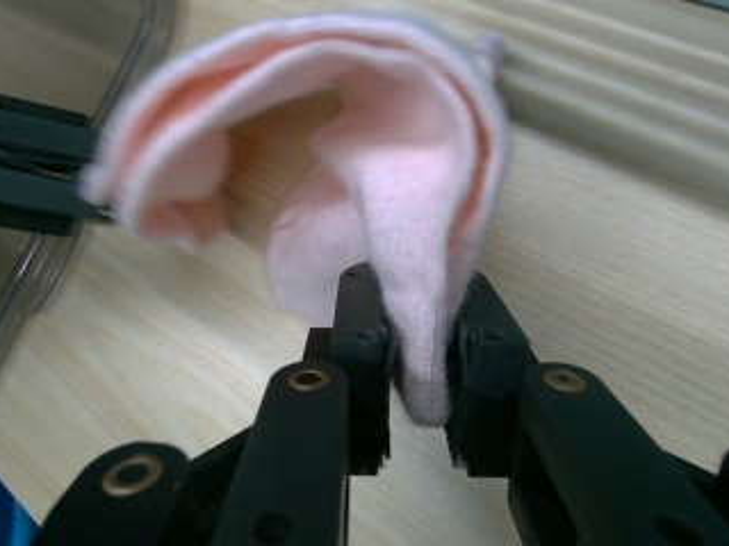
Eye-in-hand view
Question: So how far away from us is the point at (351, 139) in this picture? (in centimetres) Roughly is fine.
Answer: I'd estimate 10 centimetres.

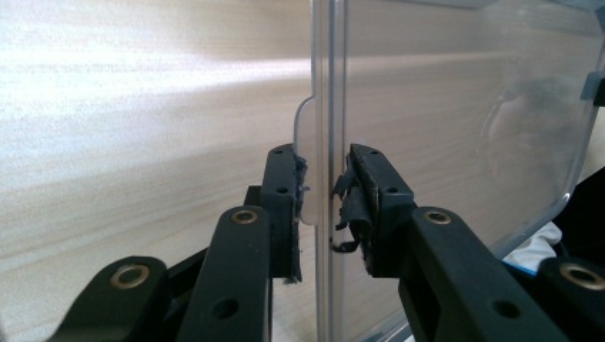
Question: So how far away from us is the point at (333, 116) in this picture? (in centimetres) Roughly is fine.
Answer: I'd estimate 10 centimetres.

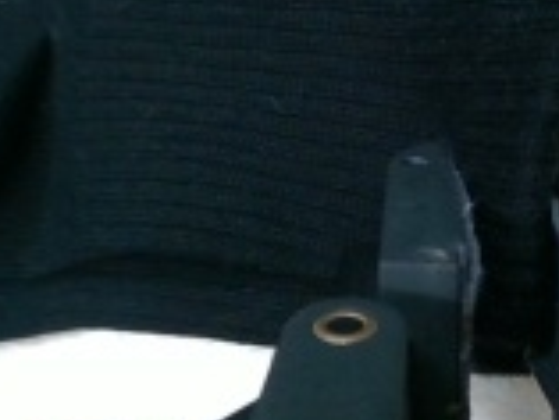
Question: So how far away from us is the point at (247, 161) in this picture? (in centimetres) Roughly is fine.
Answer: I'd estimate 11 centimetres.

